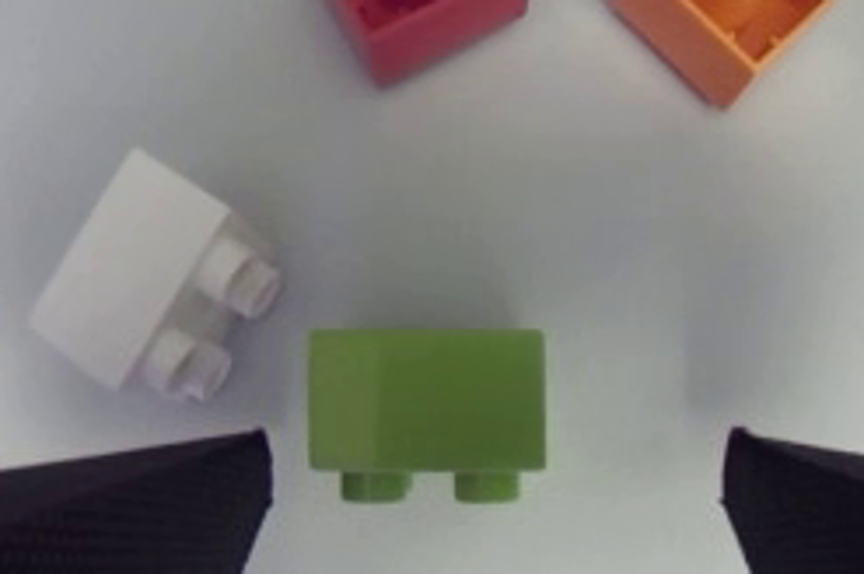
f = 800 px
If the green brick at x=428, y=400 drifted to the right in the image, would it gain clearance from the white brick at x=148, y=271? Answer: yes
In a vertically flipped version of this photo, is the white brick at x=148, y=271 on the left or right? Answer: left
